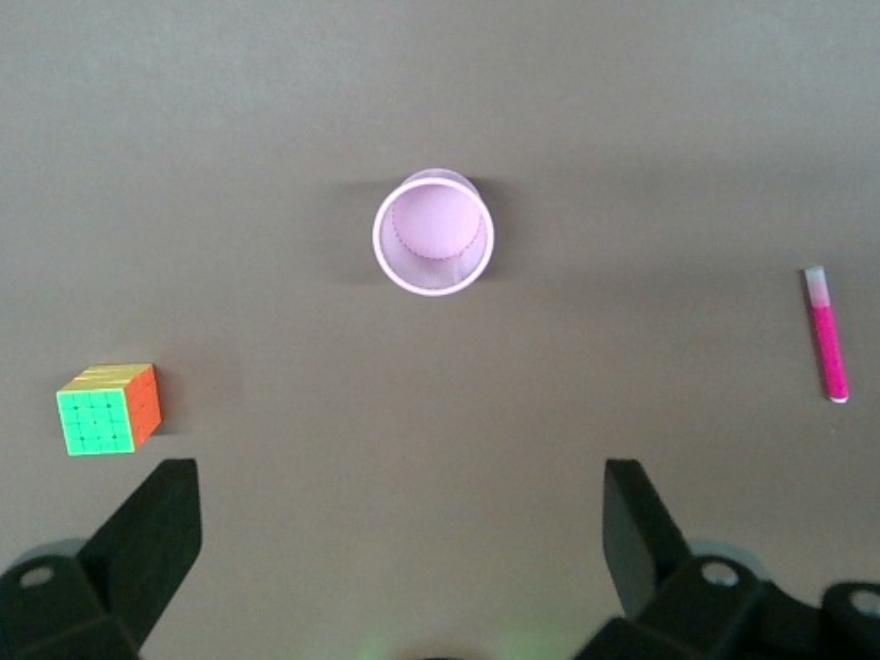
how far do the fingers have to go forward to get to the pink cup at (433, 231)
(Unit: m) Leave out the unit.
0.44
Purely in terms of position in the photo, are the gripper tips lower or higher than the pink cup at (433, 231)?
Lower
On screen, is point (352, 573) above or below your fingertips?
Below
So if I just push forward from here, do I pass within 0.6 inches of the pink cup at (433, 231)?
No
